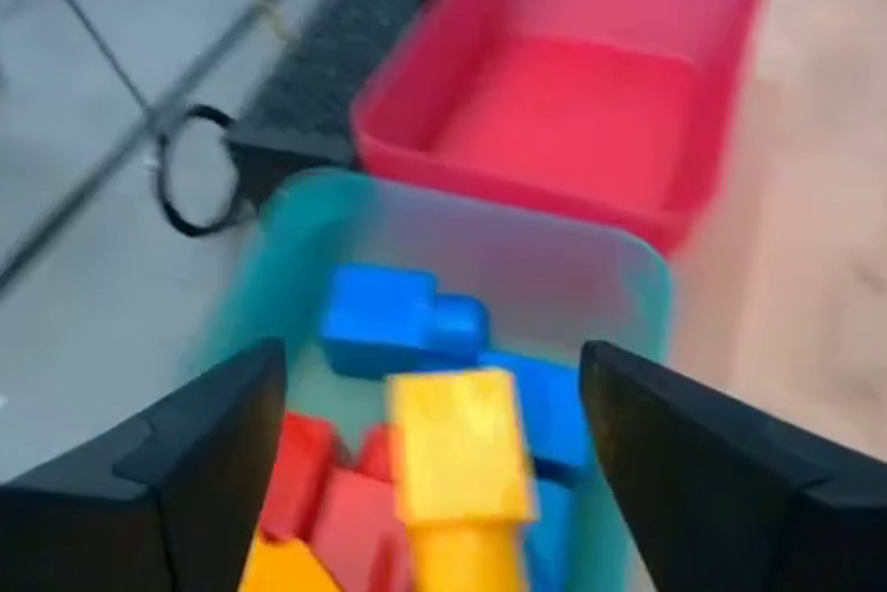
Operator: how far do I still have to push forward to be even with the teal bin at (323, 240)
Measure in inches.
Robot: 4.4
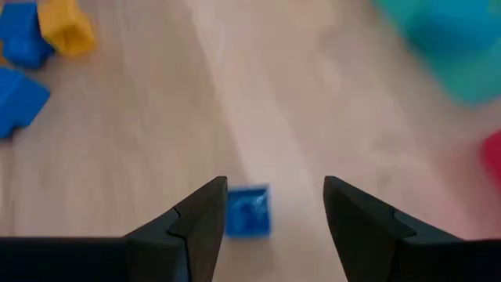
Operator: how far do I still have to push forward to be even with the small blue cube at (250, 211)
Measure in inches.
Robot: 2.0
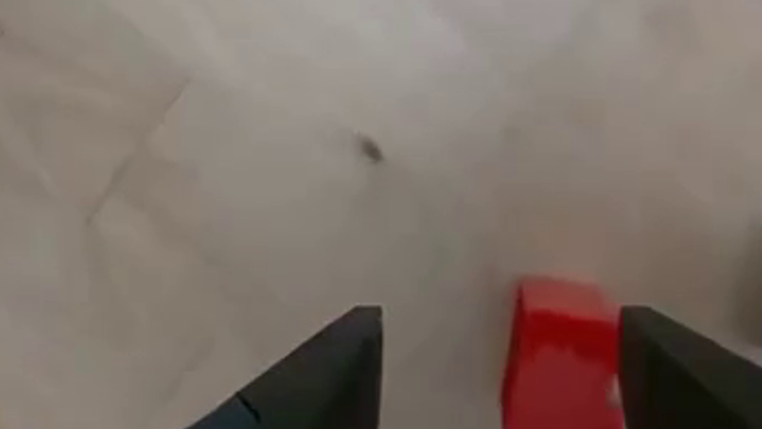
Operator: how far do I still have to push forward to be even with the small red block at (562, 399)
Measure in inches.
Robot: 1.1
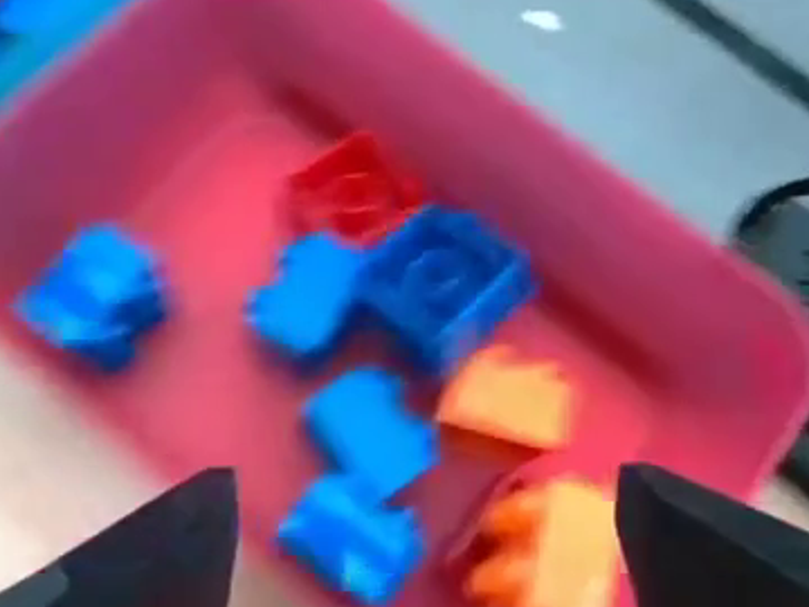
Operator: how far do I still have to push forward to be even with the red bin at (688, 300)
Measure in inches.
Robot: 3.4
